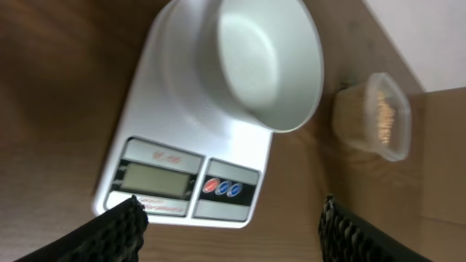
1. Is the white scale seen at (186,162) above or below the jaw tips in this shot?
Above.
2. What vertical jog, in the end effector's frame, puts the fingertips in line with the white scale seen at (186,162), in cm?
Down: 4.0 centimetres.
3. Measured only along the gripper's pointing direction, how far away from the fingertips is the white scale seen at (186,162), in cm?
About 9.7 centimetres.
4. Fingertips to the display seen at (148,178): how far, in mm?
About 108 millimetres.
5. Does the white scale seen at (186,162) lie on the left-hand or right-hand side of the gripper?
Left.
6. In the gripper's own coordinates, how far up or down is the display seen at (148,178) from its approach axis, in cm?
Down: 4.0 centimetres.
